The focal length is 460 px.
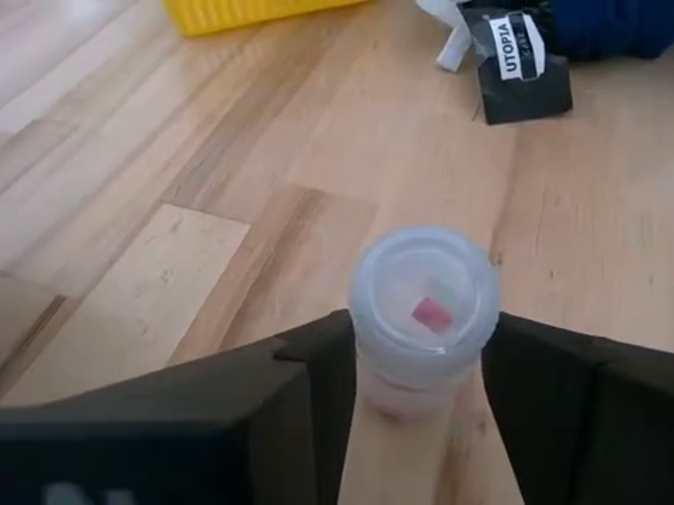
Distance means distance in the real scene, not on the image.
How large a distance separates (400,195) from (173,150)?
0.355 feet

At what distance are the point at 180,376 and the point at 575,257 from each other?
0.152 m

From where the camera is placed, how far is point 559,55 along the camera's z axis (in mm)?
230

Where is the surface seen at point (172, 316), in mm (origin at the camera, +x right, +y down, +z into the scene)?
(-57, 22, 163)

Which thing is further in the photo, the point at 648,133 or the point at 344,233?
the point at 648,133

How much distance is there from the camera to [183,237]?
0.184 meters

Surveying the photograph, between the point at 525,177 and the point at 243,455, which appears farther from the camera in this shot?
the point at 525,177

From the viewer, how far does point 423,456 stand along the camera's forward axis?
0.127m

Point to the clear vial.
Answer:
(423, 317)

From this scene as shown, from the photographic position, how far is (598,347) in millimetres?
67

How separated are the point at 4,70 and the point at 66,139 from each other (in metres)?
0.085

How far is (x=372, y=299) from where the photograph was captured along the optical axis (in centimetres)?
9.7

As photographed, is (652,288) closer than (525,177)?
Yes

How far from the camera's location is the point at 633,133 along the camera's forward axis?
0.200 meters

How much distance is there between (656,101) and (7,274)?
29.7 cm

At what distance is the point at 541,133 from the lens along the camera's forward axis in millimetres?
205

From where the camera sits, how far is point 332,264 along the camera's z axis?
0.558 ft

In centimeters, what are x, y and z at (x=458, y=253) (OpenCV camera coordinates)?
(2.7, 0.0, 9.8)
